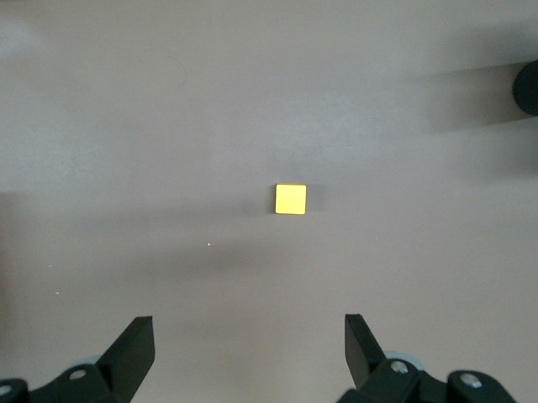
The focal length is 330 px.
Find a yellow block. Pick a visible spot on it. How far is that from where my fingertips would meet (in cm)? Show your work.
Where the fingertips would meet: pixel (249, 321), depth ≈ 16.4 cm
Yellow block: pixel (290, 193), depth ≈ 56.3 cm
Ahead = object depth − fingertip depth = 56.3 − 16.4 = 39.9 cm
Right of the fingertips ≈ 4.4 cm
Down from the fingertips ≈ -7.6 cm
Distance = √(ahead² + right² + down²) = √(39.9² + 4.4² + (-7.6)²) = 40.9 cm
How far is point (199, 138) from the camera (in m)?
0.590
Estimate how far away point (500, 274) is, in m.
0.609
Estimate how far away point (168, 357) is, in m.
0.647
